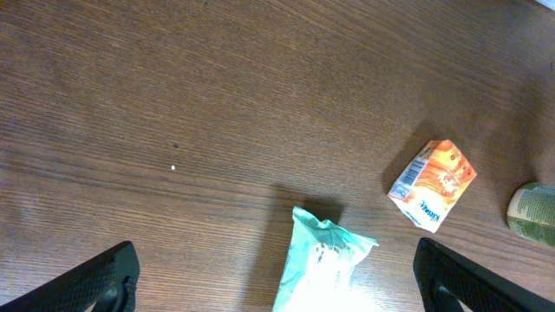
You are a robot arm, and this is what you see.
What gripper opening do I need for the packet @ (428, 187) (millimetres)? 79
